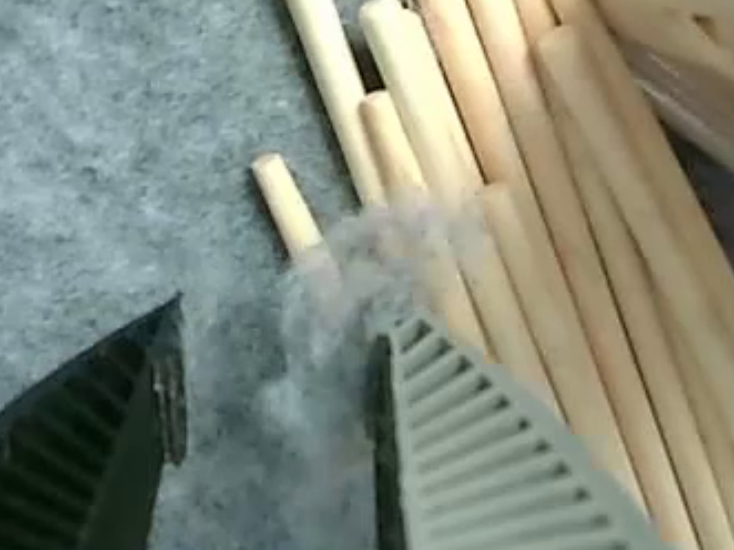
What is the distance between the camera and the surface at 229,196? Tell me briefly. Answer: Close to 14 cm.
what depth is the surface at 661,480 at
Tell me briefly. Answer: 16 cm or so.
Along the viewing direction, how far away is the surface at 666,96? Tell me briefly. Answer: About 15 cm from the camera.
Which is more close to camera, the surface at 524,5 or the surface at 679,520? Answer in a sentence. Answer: I'd say the surface at 524,5.
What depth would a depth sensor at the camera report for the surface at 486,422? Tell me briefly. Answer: Looks like 10 cm.
